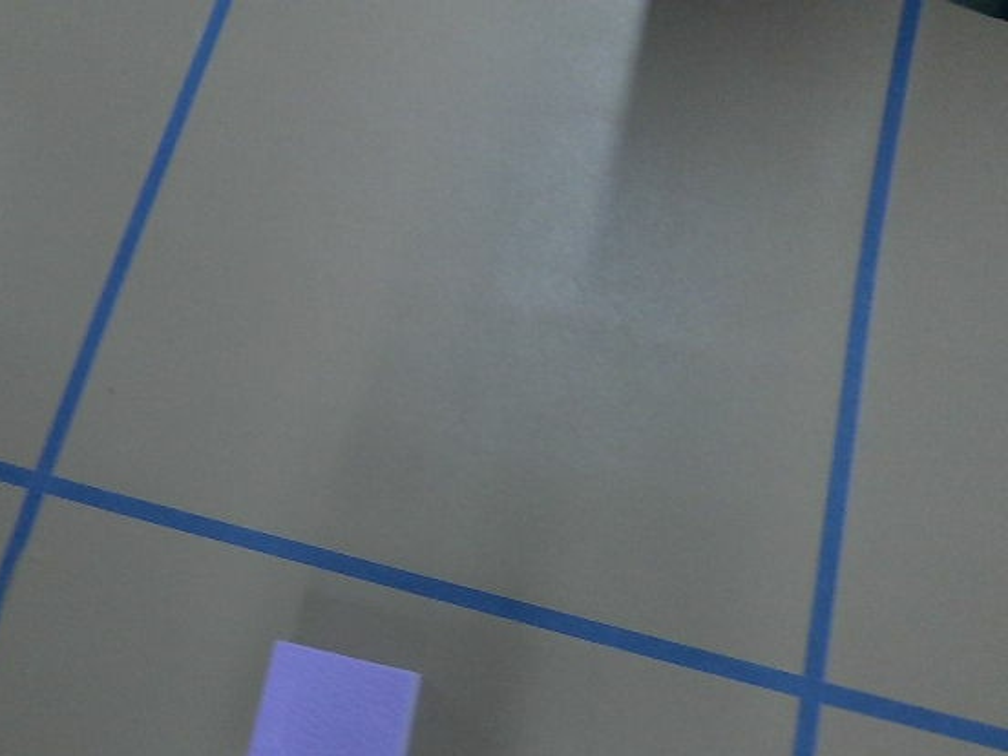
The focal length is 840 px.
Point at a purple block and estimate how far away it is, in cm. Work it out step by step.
Pixel: (327, 749)
Edges: (259, 715), (406, 750)
Apparent size = √((406 - 259)² + (750 - 715)²) = 151 px
Real size ≈ 6.3 cm
Depth = focal length · real size / apparent size = 840 · 6.3 / 151 = 35.0 cm
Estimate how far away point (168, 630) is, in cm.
41.8
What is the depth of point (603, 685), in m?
0.406
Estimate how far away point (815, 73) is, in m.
0.487
